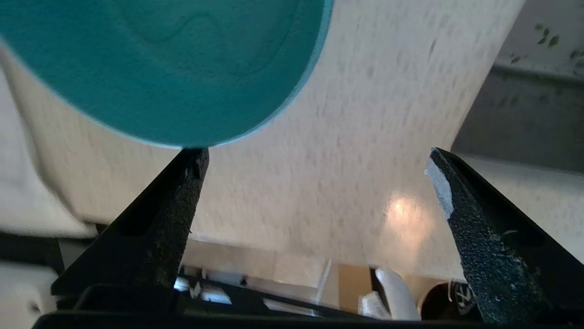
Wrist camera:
Query: I'd like the distance from the camera to pixel (x=376, y=254). Report lengths in centimetres.
Result: 21.6 cm
Query: I'd like the distance from the camera to pixel (x=393, y=254). Report lengths in centimetres.
Result: 21.5 cm
Query: I'd like the distance from the camera to pixel (x=376, y=171). Report lengths in centimetres.
Result: 18.5 cm
Query: I'd like the distance from the camera to pixel (x=20, y=206). Report lengths in centimetres.
Result: 23.1 cm
